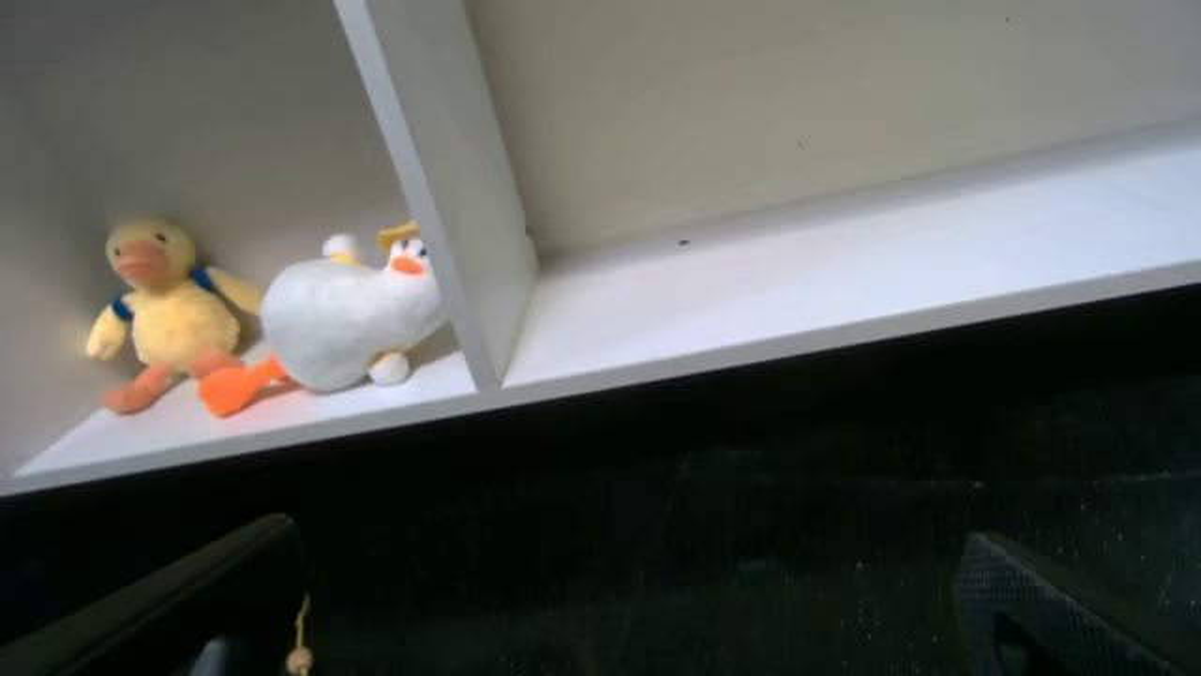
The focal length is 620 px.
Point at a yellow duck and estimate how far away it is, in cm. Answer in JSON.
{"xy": [166, 310], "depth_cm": 41.8}
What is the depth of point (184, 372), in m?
0.430
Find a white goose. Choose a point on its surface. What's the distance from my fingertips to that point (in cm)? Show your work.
Where the fingertips would meet: pixel (599, 532), depth ≈ 9.9 cm
White goose: pixel (348, 320), depth ≈ 33.4 cm
Forward = object depth − fingertip depth = 33.4 − 9.9 = 23.5 cm
Right of the fingertips ≈ -13.6 cm
Down from the fingertips ≈ -4.3 cm
Total distance = √(forward² + right² + down²) = √(23.5² + (-13.6)² + (-4.3)²) = 27.5 cm
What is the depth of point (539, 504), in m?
0.371
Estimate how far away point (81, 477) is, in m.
0.359
